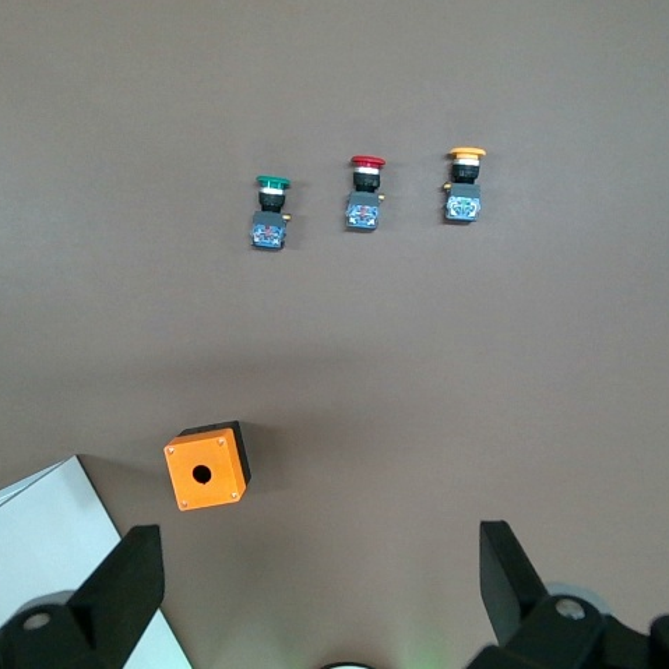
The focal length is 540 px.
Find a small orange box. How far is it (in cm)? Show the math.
Pixel: (208, 469)
Edges: (201, 428), (214, 505)
Size in the image = √((214 - 201)² + (505 - 428)²) = 78 px
Physical size ≈ 8.9 cm
Depth = focal length × physical size / size in the image = 540 × 8.9 / 78 = 61.6 cm
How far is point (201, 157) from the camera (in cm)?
61.6
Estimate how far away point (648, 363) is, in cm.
63.6
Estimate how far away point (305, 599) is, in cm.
69.3
